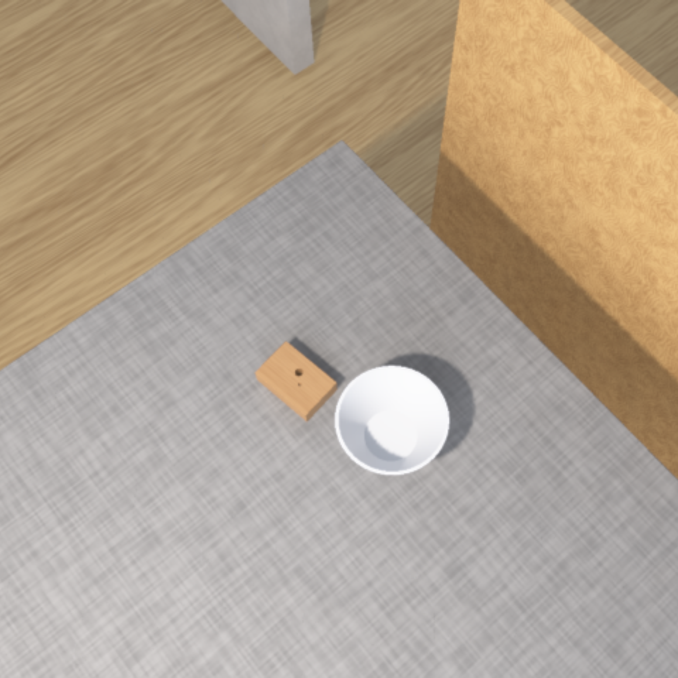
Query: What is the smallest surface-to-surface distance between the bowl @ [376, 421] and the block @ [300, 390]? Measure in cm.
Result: 4.0
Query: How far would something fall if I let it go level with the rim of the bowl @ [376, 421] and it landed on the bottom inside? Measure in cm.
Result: 6.6
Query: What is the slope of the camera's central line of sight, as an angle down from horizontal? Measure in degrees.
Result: 67
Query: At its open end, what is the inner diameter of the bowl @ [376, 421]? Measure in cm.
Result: 12.7
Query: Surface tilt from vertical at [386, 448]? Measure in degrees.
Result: 90
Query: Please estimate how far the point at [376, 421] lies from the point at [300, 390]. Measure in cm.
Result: 10.3
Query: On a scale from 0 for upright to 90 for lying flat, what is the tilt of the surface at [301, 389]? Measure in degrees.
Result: 89
